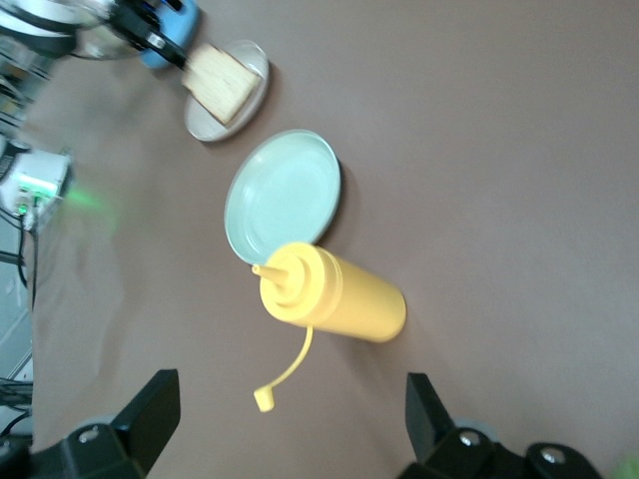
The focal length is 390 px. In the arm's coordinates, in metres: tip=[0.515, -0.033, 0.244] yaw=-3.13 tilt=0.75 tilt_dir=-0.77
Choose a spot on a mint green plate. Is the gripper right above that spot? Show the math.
Mint green plate: at (283, 199)
Where the gripper would land: (455, 387)
Error right in the picture ≈ -0.204 m
Error up in the picture ≈ 0.256 m
Picture right, in the arm's axes = (cos(yaw), sin(yaw)) = (cos(-3.13), sin(-3.13)) = (-1.000, -0.012)
Picture up, in the arm's axes = (-sin(yaw), cos(yaw)) = (0.012, -1.000)
Move = error right × picture right + error up × picture up = -0.204 × (-1.000, -0.012) + 0.256 × (0.012, -1.000) = (0.207, -0.254) m
Target = tip + move = (0.515, -0.033) + (0.207, -0.254) = (0.722, -0.287) m
Distance to move = √(0.207² + (-0.254)²) = 0.328 m
Lined up (within 0.02 m)? 0.328 ≥ 0.02, so no
